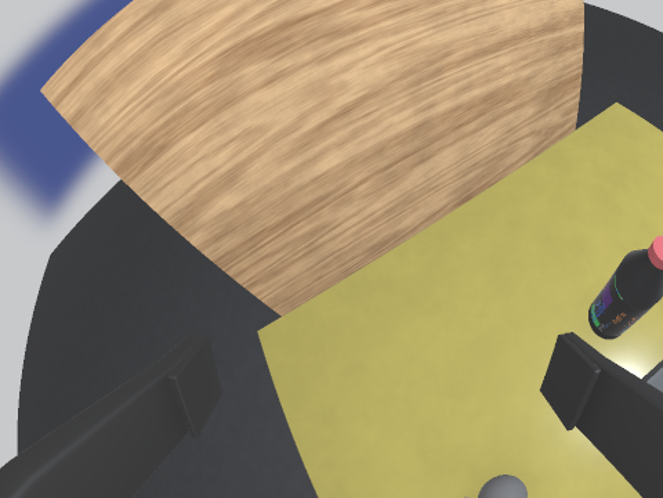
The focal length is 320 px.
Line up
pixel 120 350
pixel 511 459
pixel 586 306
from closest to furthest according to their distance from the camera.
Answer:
1. pixel 511 459
2. pixel 586 306
3. pixel 120 350

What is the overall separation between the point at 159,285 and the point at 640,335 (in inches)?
94.77

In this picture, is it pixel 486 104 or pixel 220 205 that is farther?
pixel 486 104

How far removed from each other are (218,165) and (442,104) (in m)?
0.38

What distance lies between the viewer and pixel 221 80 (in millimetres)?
343

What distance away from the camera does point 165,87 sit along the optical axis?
31.8cm

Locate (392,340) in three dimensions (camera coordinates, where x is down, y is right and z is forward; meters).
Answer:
(0.128, 0.085, 0.421)

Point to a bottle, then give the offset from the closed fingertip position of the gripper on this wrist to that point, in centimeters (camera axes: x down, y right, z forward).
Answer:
(631,289), offset (0.5, 28.2, 12.8)

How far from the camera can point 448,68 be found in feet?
1.44

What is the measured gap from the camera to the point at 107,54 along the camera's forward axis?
0.26 m

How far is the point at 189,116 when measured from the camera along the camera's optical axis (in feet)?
1.18

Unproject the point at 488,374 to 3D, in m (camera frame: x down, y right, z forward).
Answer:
(0.159, 0.196, 0.342)

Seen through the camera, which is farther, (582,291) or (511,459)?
(582,291)

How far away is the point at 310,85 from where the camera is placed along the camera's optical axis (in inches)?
15.40

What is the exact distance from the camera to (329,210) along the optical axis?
22.13 inches

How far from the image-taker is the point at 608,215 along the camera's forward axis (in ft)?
1.21

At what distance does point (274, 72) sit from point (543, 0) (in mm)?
540

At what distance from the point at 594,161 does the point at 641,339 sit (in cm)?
34.2
